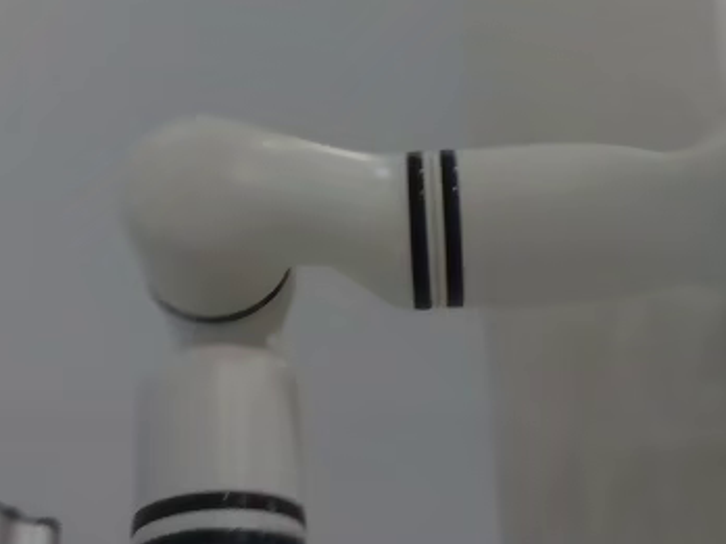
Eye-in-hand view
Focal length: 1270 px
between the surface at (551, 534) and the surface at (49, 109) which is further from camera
surface at (551, 534)
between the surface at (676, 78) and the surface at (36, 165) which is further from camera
surface at (676, 78)
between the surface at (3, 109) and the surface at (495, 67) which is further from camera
surface at (495, 67)
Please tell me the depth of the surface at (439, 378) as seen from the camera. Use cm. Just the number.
86.8
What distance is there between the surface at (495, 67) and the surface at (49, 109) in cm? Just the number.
117.3
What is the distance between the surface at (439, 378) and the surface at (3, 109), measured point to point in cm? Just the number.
35.4
